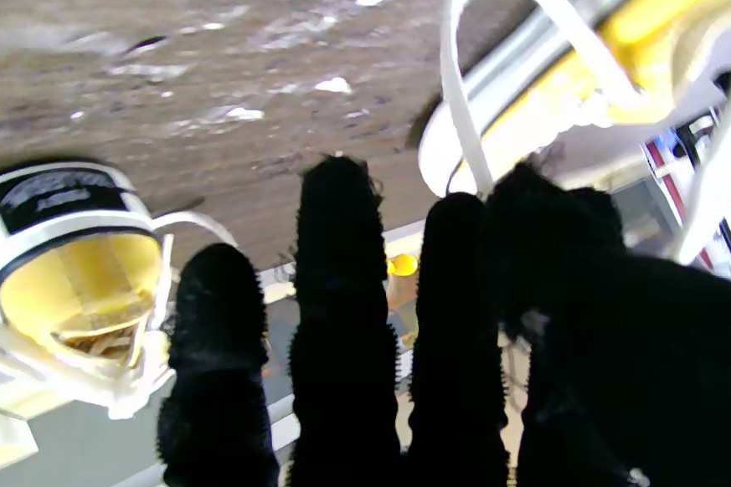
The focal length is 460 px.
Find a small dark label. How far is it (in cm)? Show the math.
Location: (54, 192)
Edges: (52, 170), (61, 214)
Size in the image = √((61 - 52)² + (214 - 170)²) = 45 px
Physical size ≈ 1.7 cm
Depth = focal length · physical size / size in the image = 460 · 1.7 / 45 = 17.4 cm
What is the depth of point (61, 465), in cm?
39.4
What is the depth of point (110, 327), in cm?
18.4
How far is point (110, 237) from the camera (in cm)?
17.4
